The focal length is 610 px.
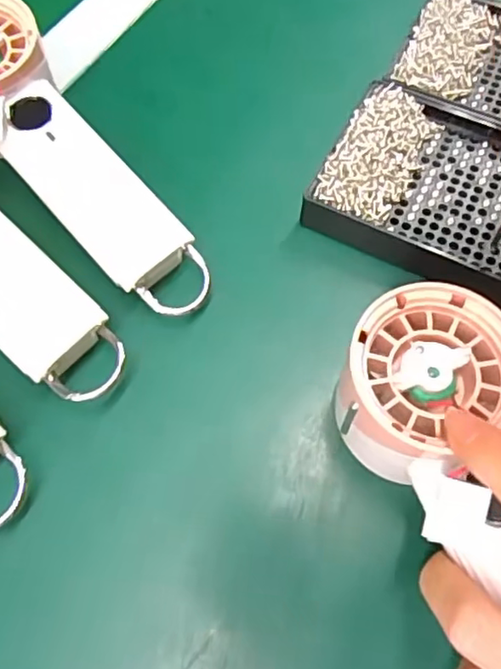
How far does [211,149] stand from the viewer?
32.8cm

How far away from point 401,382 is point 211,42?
265mm

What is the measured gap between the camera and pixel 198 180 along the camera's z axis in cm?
31.1

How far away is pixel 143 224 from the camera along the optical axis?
0.285 meters

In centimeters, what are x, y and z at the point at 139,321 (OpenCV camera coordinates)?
(-5.1, -0.7, 28.5)

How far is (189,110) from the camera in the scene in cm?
34.7

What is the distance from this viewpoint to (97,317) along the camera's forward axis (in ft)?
0.881

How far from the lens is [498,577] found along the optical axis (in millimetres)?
205

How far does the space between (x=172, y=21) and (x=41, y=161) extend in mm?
152

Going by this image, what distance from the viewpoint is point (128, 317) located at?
0.283 metres

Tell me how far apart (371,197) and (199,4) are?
197mm

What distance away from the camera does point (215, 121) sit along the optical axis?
0.346m

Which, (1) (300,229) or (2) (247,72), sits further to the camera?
(2) (247,72)

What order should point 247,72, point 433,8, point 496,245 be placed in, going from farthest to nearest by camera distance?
1. point 247,72
2. point 433,8
3. point 496,245

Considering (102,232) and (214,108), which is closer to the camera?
(102,232)

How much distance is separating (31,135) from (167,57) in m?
0.121

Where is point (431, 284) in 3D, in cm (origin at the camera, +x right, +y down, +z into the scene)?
(6.8, -1.9, 22.6)

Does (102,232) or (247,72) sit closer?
(102,232)

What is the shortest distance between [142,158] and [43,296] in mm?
87

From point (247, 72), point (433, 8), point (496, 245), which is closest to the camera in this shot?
point (496, 245)

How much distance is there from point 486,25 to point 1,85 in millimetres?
266

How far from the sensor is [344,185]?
0.287 meters

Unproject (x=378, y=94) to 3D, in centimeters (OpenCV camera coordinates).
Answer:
(6.7, -12.6, 30.8)
